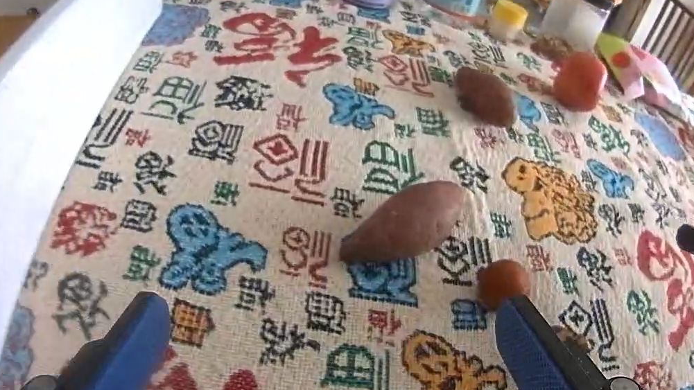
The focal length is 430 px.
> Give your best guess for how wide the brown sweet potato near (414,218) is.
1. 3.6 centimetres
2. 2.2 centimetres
1. 3.6 centimetres
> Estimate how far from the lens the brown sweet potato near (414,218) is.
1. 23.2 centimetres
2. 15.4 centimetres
1. 23.2 centimetres
